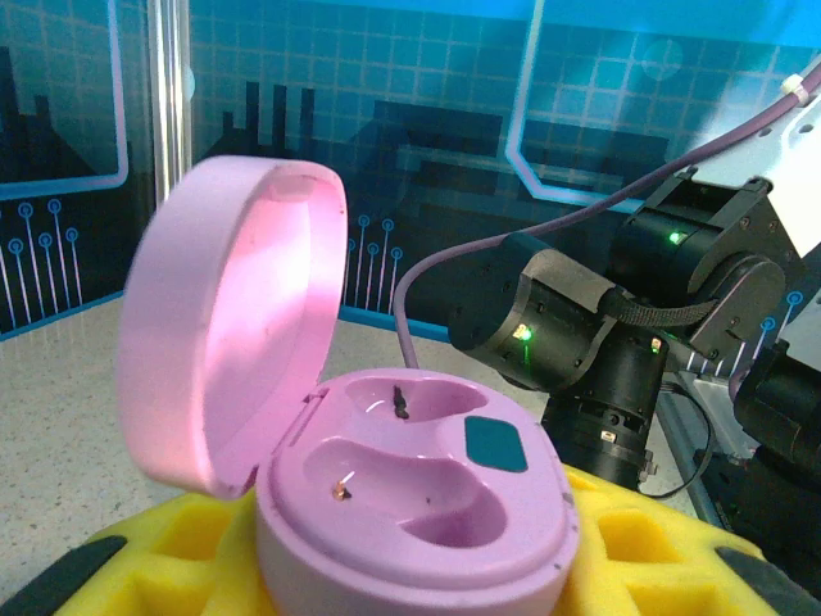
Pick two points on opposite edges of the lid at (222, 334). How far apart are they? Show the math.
Actual size ≈ 3.5 cm
Edges: (186, 487), (265, 159)
Size in pixels = √((265 − 186)² + (487 − 159)²) = 337 px
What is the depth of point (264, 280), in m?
0.073
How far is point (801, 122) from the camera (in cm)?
24.8
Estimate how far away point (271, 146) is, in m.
0.729
